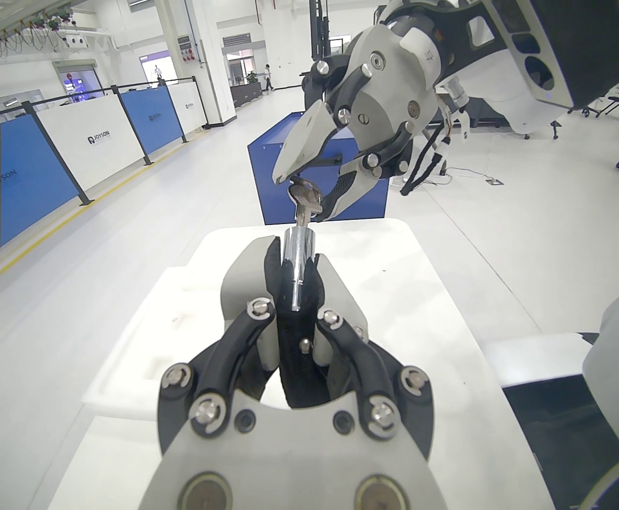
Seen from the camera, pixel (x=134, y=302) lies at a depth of 1.36 m.
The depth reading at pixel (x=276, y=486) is 0.05 m.
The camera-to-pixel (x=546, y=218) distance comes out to 1.59 m.
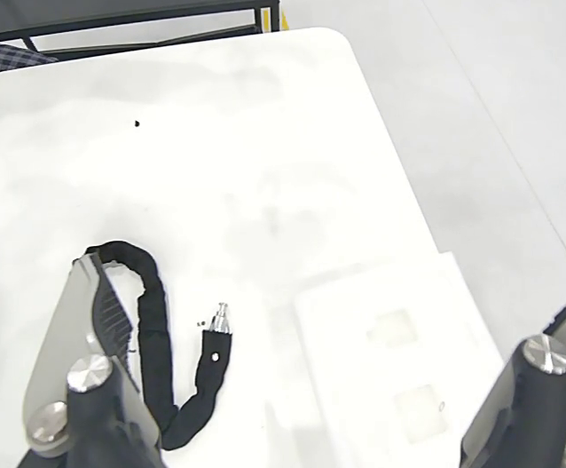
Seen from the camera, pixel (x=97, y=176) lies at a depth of 0.60 m.
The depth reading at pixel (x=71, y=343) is 0.10 m.
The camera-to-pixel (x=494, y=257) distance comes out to 1.17 m.
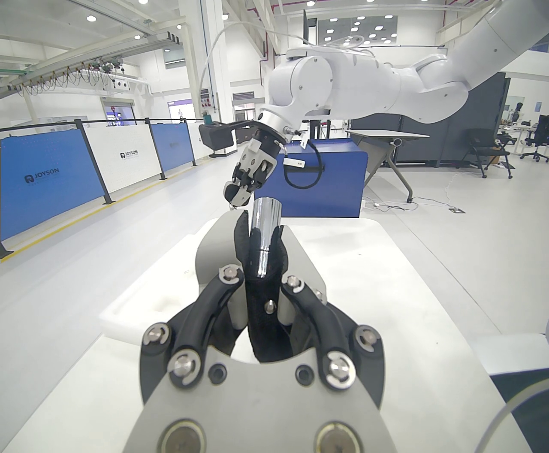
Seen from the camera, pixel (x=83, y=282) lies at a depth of 1.42 m.
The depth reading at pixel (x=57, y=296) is 1.31 m.
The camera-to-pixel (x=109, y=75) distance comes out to 5.09 m.
